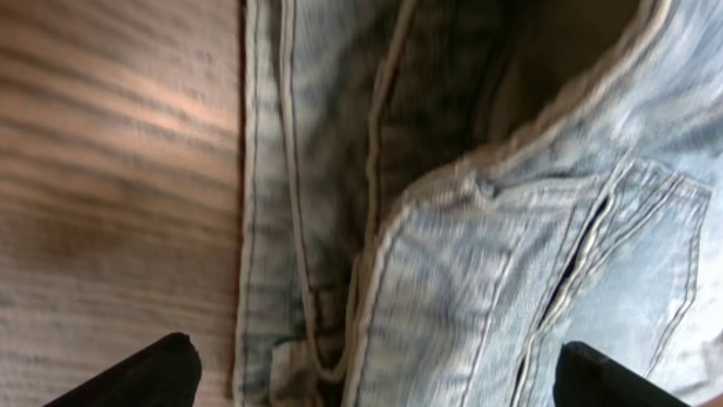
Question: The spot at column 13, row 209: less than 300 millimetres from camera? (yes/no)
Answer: Yes.

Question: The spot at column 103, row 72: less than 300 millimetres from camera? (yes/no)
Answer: Yes.

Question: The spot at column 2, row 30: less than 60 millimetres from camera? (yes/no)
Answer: No.

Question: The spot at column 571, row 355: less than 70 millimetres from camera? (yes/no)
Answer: No.

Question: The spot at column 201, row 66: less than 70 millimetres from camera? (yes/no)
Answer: No.

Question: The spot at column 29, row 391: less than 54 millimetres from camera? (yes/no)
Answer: No.

